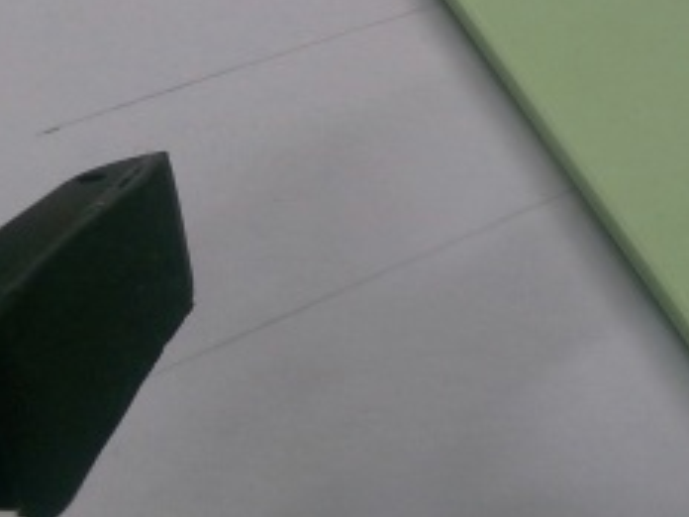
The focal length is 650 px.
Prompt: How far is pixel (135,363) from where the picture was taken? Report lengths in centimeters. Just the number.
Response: 8.5

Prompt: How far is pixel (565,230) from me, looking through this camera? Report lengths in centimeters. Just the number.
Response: 20.2

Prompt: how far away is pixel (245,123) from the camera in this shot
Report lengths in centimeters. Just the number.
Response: 22.3

